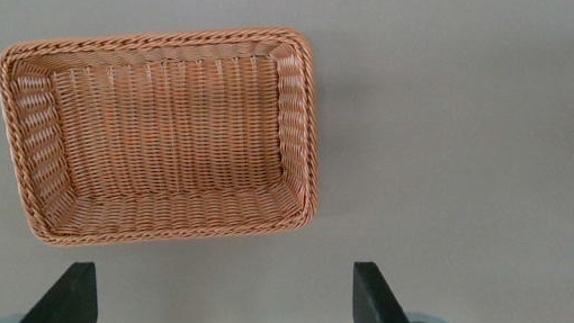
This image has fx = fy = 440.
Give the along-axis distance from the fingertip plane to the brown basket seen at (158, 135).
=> Still 38.7 cm.
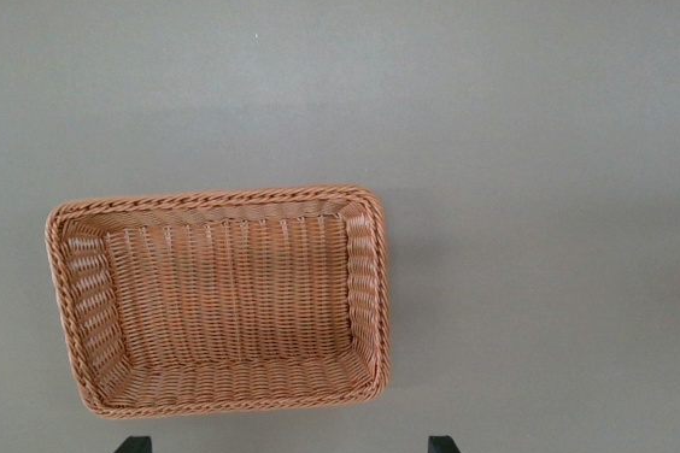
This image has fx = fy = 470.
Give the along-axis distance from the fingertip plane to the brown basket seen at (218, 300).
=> Still 38.7 cm.
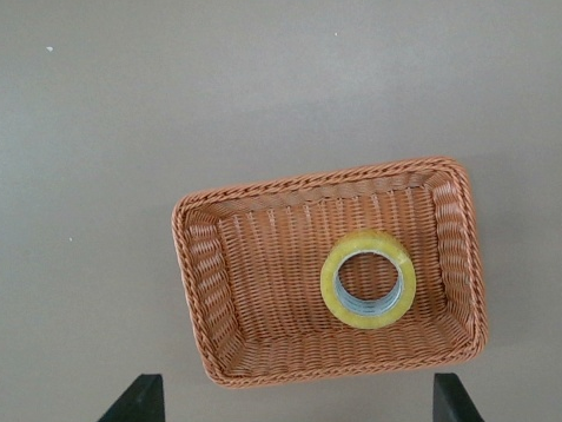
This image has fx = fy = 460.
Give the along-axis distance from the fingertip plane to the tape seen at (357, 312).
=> Still 37.5 cm.
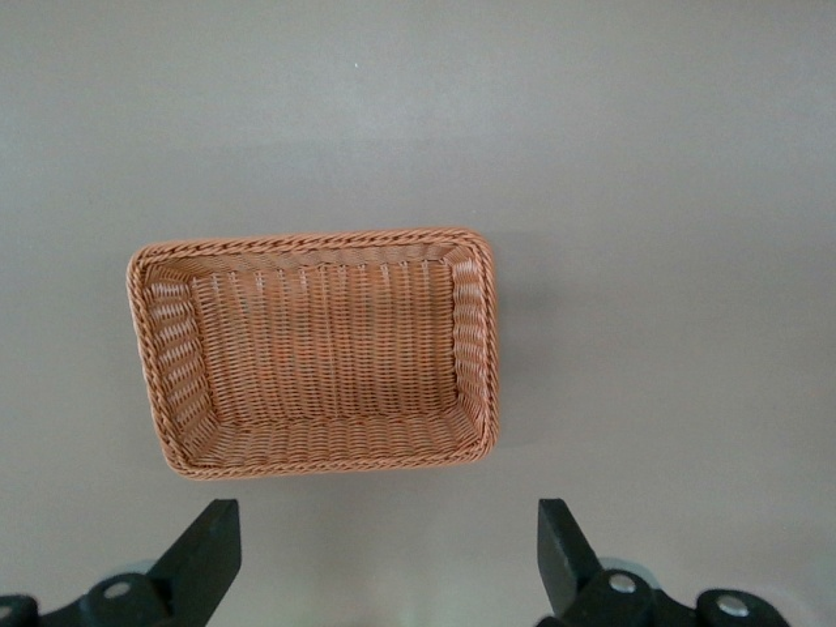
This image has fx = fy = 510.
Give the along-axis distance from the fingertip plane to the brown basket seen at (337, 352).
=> Still 38.8 cm.
